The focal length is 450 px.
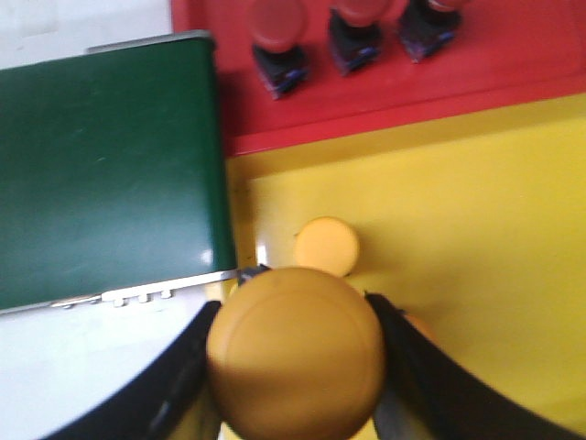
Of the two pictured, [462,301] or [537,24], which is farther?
[537,24]

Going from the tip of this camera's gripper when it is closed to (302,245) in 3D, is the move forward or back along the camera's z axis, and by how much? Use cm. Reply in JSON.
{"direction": "forward", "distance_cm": 15.2}

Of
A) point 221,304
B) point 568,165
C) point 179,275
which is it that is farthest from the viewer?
point 568,165

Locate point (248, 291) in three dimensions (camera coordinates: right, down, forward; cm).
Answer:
(-1.0, 1.7, 9.4)

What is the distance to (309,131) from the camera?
0.321 metres

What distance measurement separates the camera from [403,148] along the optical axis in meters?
0.344

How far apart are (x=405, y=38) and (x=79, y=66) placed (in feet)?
0.771

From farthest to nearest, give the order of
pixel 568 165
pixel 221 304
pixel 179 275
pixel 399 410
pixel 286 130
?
1. pixel 568 165
2. pixel 286 130
3. pixel 179 275
4. pixel 221 304
5. pixel 399 410

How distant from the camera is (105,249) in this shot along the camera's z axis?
28.0cm

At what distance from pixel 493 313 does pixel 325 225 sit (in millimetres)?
156

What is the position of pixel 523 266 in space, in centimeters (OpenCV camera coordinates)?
(16.8, 4.1, 33.4)

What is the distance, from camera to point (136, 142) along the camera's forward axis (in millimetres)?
289

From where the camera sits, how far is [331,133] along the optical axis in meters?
0.319

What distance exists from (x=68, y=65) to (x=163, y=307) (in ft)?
0.599

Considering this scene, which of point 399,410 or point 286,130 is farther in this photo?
point 286,130

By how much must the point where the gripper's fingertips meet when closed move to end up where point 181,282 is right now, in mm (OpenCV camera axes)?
(-71, 12, 158)

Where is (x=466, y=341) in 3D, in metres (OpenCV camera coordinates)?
(0.124, 0.095, 0.329)

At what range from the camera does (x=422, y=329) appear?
299 millimetres

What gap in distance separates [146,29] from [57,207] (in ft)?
0.555

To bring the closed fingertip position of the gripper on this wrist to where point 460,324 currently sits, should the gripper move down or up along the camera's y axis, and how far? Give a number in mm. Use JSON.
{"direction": "down", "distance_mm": 51}

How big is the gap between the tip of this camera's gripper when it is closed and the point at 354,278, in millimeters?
226

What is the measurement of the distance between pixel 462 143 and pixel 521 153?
0.045 metres

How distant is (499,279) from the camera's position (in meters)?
0.333

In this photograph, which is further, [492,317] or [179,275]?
[492,317]

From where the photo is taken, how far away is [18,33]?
1.200ft

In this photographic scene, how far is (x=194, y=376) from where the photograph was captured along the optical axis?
81mm

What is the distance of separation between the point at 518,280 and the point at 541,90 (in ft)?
0.449
